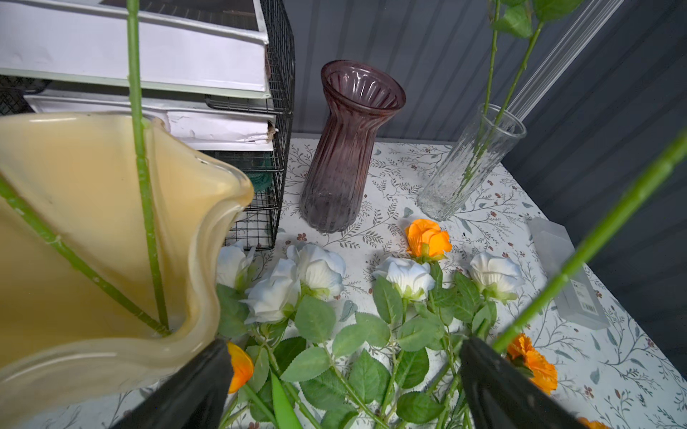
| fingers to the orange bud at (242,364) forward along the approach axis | 3.5 inches |
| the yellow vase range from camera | 2.9 inches |
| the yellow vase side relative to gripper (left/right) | left |
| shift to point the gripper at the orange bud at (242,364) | left by 4.0 inches, down by 5.7 inches |
